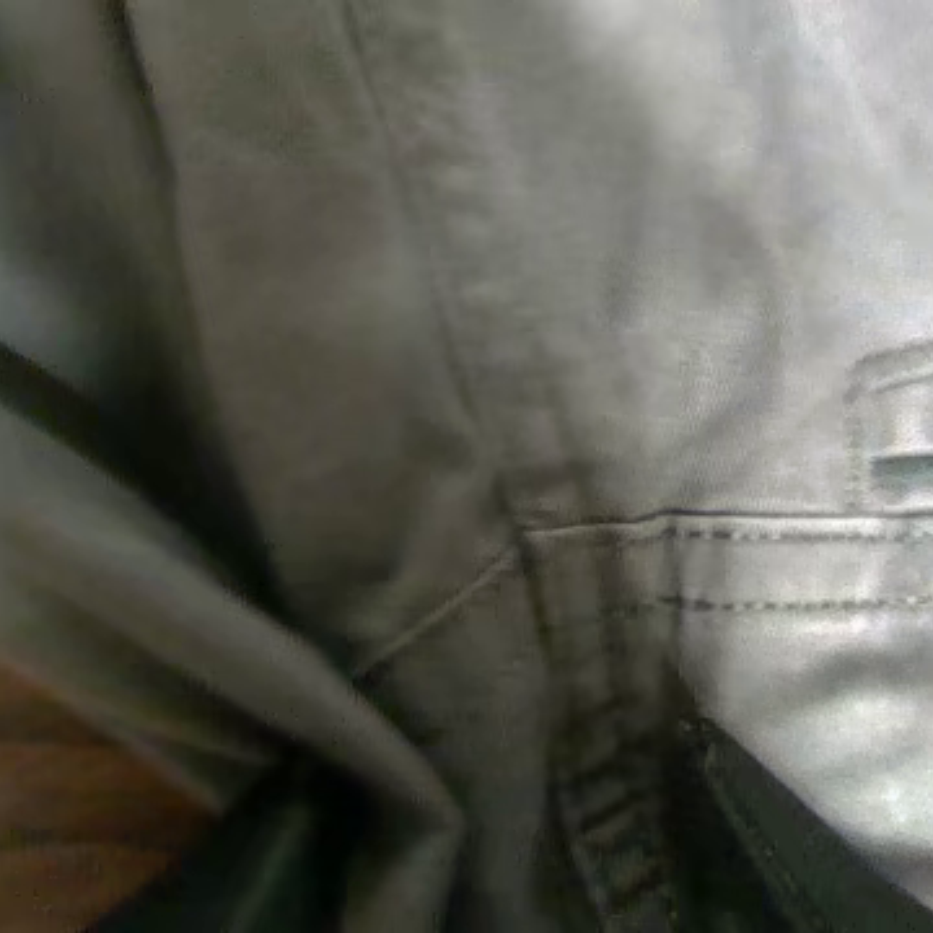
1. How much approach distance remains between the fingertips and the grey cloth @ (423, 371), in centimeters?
2.3
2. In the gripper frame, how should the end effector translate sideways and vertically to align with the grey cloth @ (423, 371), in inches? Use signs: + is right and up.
-0.4, 1.5
